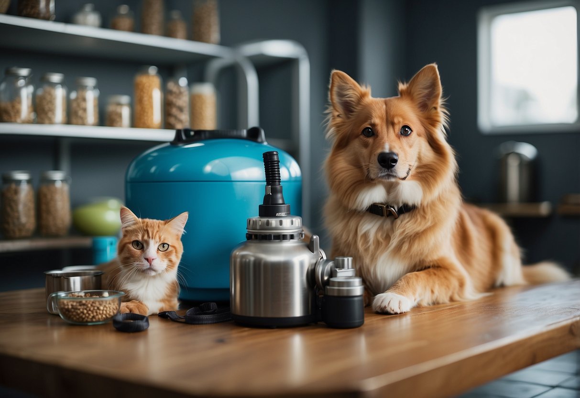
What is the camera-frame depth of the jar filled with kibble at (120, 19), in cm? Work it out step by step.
Edge pixels: (123, 4), (123, 31)
Actual span across the line of sight ≈ 13.5 cm
Apparent span = 31 − 4 = 27 px
Focal length ≈ 580 px
Distance from the camera = focal length × actual span ÷ apparent span = 580 × 13.5 ÷ 27 = 290.0 cm
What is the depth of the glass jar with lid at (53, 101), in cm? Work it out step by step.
Edge pixels: (51, 72), (51, 123)
Actual span across the line of sight ≈ 22.6 cm
Apparent span = 123 − 72 = 51 px
Distance from the camera = focal length × actual span ÷ apparent span = 580 × 22.6 ÷ 51 = 257.0 cm
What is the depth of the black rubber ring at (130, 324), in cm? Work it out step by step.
Edge pixels: (112, 322), (149, 322)
Actual span across the line of sight ≈ 5.9 cm
Apparent span = 149 − 112 = 37 px
Distance from the camera = focal length × actual span ÷ apparent span = 580 × 5.9 ÷ 37 = 92.5 cm
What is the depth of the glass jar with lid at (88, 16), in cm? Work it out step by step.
Edge pixels: (71, 18), (101, 18)
Actual span across the line of sight ≈ 14.3 cm
Apparent span = 101 − 71 = 30 px
Distance from the camera = focal length × actual span ÷ apparent span = 580 × 14.3 ÷ 30 = 276.5 cm
